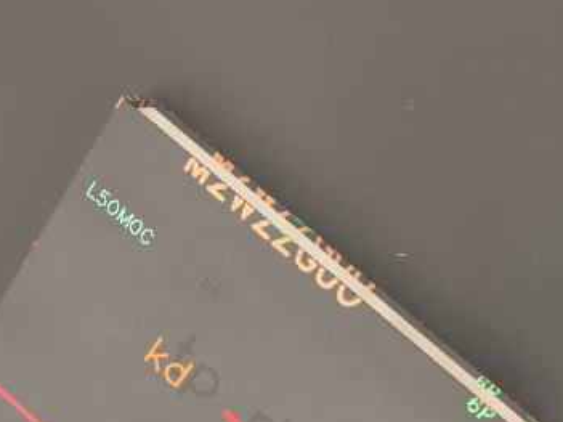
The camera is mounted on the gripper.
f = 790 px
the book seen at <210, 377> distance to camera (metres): 0.20
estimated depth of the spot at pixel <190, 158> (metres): 0.20
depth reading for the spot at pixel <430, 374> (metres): 0.18
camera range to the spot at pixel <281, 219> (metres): 0.20
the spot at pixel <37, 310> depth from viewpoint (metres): 0.22
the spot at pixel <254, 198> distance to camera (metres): 0.20
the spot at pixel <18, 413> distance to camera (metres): 0.23
